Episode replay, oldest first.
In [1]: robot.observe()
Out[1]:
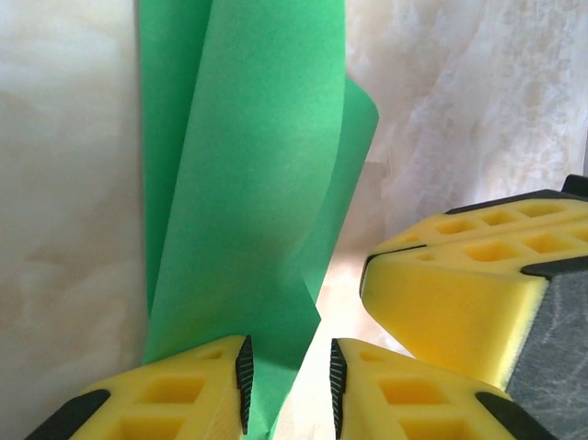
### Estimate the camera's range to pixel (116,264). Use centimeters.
7.0

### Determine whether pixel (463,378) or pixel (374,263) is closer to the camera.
pixel (463,378)

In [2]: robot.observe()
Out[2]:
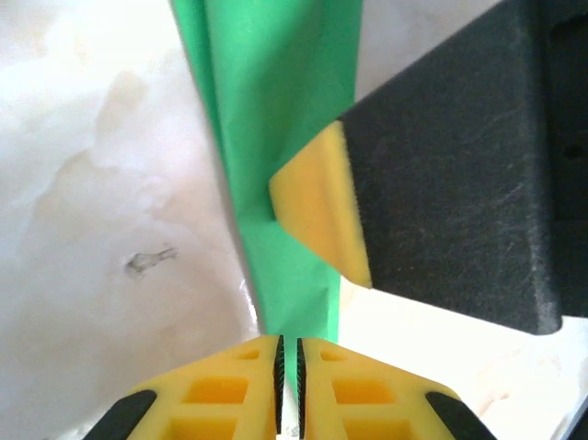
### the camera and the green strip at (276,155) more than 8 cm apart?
yes

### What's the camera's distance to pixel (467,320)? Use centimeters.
15.6

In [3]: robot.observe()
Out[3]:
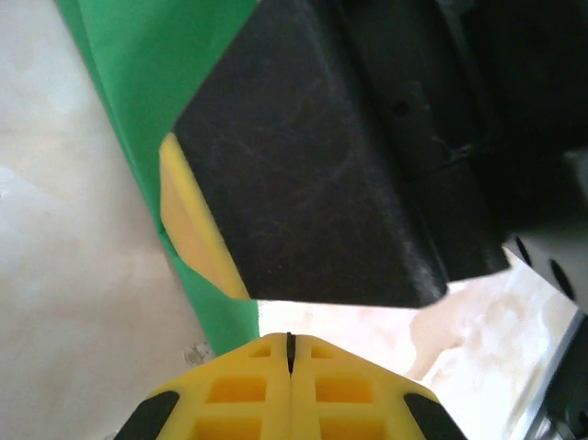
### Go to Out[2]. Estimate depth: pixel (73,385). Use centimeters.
8.8

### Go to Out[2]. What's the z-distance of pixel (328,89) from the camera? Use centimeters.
11.6

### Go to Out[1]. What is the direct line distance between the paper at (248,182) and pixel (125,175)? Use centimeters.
2.4

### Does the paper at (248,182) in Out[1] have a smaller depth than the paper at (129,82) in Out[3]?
yes

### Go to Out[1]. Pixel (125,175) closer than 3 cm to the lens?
no

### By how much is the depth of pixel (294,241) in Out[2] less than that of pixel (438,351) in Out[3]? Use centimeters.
4.0

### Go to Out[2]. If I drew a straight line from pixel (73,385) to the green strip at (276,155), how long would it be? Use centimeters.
8.1

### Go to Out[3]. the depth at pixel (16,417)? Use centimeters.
8.8

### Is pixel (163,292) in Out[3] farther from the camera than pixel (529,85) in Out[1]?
no

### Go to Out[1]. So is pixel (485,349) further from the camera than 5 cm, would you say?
yes

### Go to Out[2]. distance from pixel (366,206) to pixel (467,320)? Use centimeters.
11.2

